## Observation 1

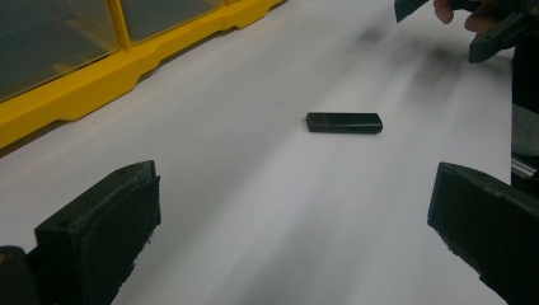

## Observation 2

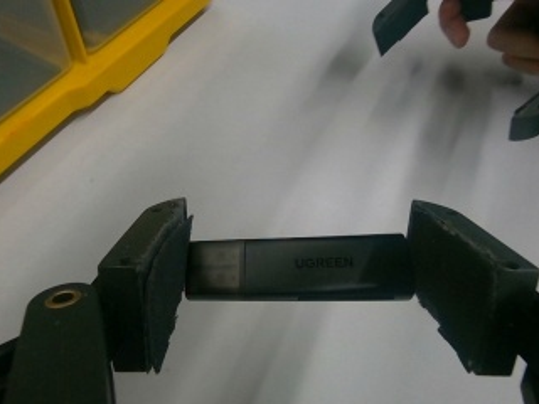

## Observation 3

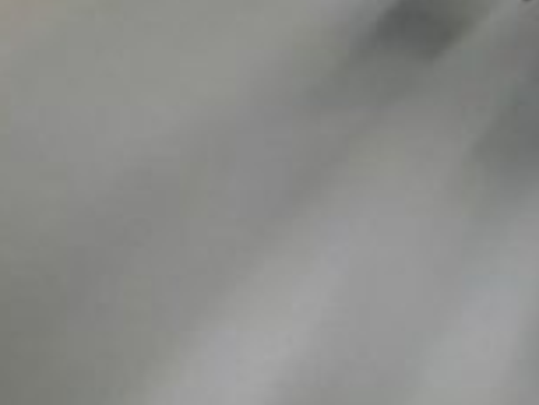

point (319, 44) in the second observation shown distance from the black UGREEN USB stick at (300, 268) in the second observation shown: 245 mm
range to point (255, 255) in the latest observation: 176 mm
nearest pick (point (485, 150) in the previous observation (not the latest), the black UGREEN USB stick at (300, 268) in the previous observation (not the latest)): the black UGREEN USB stick at (300, 268) in the previous observation (not the latest)
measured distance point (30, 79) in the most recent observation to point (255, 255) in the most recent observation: 74 mm
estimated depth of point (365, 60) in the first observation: 303 mm
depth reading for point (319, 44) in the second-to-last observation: 285 mm
